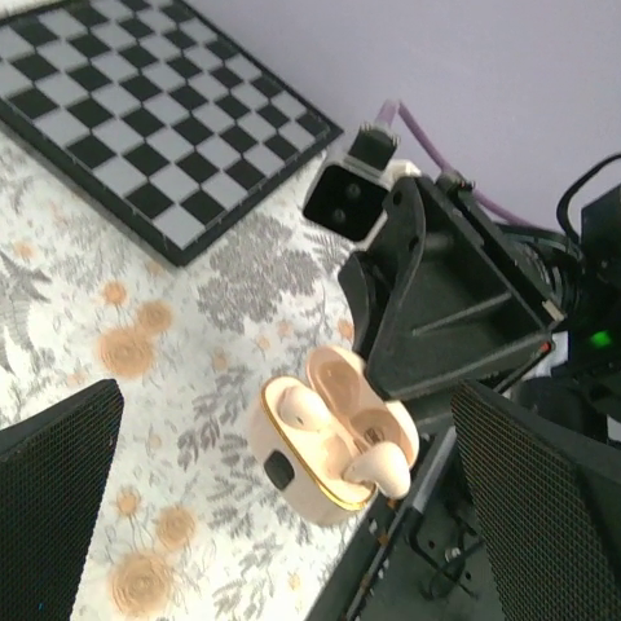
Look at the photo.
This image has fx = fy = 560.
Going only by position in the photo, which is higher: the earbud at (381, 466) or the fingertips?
the fingertips
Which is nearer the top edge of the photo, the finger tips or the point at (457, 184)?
the point at (457, 184)
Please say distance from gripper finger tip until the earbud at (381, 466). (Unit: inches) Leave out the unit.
2.0
